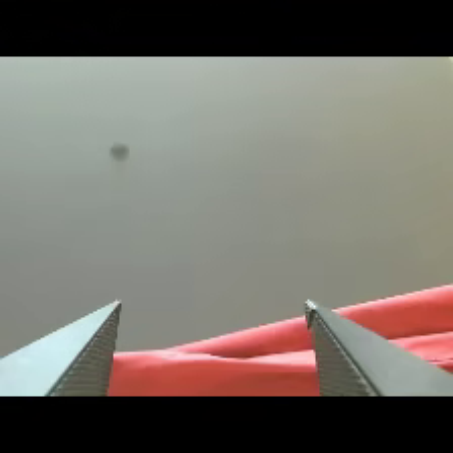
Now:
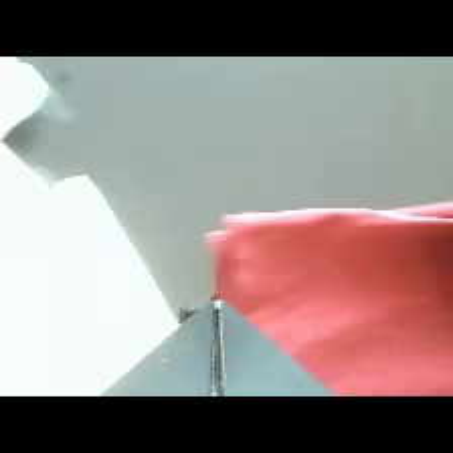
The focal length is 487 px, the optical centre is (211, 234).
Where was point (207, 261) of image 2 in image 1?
out of view
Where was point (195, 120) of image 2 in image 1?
out of view
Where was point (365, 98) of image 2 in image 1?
[123, 244]
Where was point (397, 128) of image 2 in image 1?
[156, 266]
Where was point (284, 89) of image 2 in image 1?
[48, 250]
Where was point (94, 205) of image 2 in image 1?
out of view
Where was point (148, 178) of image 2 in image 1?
out of view
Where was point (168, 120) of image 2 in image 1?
out of view
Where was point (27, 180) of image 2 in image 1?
out of view
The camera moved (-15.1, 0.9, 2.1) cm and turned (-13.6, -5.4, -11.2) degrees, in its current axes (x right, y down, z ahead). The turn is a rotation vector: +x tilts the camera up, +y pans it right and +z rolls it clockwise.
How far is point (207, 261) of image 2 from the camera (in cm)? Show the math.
Same point in image 1: out of view, so can't triangulate
Depth by eye ≈ 38.9 cm
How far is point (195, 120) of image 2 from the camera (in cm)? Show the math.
Same point in image 1: out of view, so can't triangulate
Depth by eye ≈ 40.2 cm
